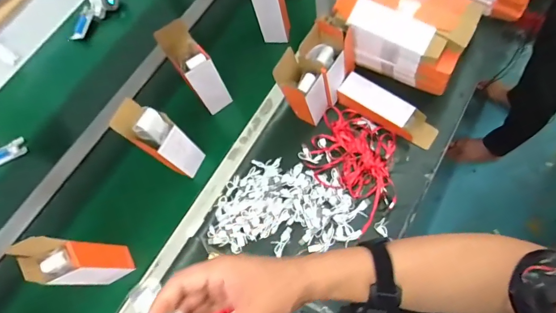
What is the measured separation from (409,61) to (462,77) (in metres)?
0.212

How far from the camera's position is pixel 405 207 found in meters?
0.744

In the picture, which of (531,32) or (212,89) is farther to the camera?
(531,32)

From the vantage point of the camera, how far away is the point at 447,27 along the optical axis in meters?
0.775

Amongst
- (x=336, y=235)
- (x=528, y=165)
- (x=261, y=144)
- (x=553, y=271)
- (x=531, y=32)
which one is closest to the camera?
(x=553, y=271)

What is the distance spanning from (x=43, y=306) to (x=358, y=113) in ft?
2.814

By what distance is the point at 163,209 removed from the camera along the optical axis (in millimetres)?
920

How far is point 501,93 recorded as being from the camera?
1.565 metres

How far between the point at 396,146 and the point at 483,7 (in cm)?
42.4

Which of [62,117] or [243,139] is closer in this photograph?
[243,139]

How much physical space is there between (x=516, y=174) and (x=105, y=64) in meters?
1.740

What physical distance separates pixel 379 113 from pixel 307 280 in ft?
1.784

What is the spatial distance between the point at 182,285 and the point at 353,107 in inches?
24.42

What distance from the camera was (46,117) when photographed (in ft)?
3.534

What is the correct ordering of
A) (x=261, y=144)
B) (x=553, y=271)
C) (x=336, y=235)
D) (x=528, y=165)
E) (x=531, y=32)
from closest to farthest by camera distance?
(x=553, y=271) < (x=336, y=235) < (x=261, y=144) < (x=531, y=32) < (x=528, y=165)

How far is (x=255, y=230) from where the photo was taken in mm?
789

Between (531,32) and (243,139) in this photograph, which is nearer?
(243,139)

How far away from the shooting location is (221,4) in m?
1.018

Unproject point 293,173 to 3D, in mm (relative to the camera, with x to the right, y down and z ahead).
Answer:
(41, 39, 826)

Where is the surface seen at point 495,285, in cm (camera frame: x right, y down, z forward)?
(23.4, 13.8, 34.6)

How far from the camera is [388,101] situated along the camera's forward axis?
791 mm

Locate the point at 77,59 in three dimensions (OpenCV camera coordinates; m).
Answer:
(-0.562, -0.277, 1.101)

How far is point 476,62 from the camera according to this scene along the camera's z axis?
82.1 centimetres
